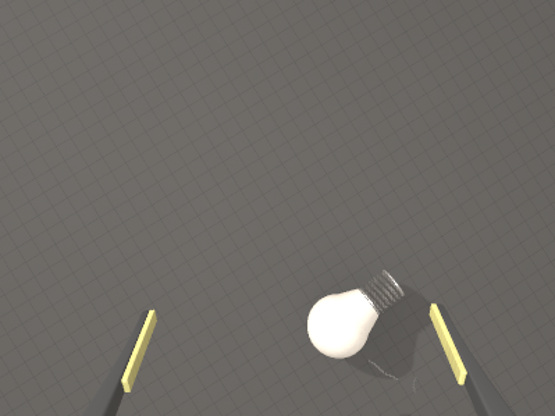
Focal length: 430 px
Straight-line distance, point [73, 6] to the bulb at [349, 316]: 22 cm.
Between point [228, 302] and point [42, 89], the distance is 15 cm.
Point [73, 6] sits 24 cm from the camera.
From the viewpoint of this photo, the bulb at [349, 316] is 21 cm away.
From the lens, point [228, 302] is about 24 cm away.
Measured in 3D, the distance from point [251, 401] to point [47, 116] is 19 cm.
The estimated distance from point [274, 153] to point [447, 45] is 12 cm.
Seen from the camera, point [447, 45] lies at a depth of 24 cm.
